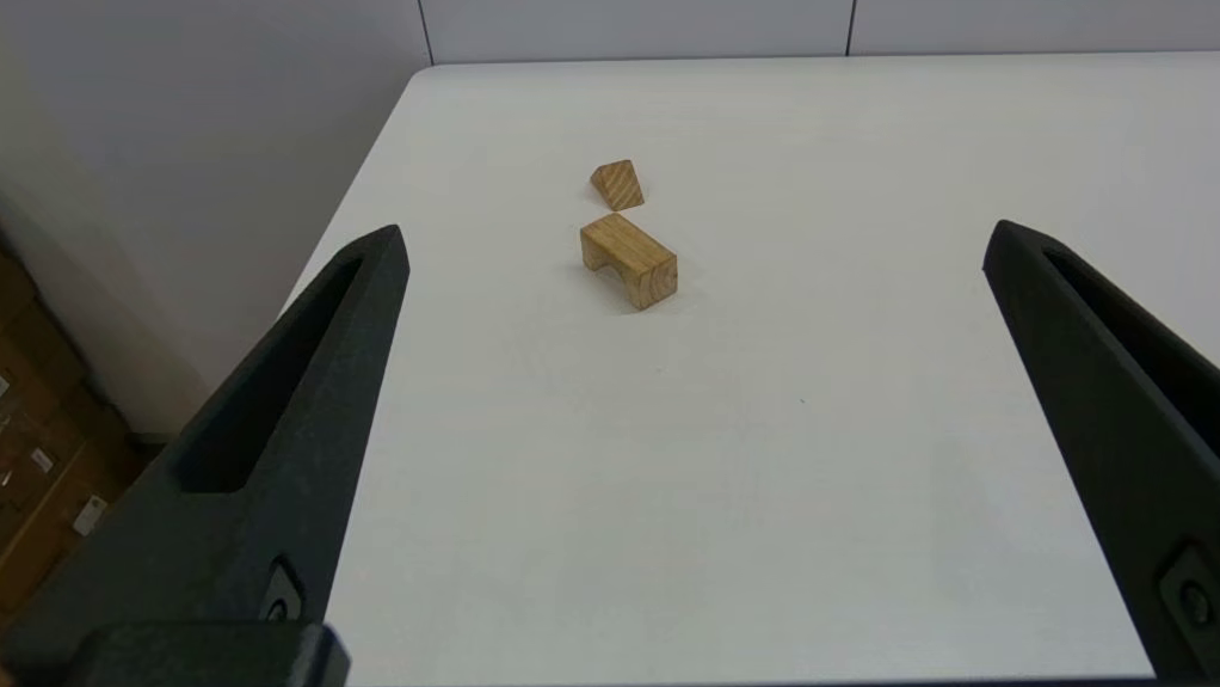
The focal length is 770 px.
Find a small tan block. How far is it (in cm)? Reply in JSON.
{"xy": [616, 244], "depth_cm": 47.1}
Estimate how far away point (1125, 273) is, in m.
0.488
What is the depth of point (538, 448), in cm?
39.4
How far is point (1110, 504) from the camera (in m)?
0.091
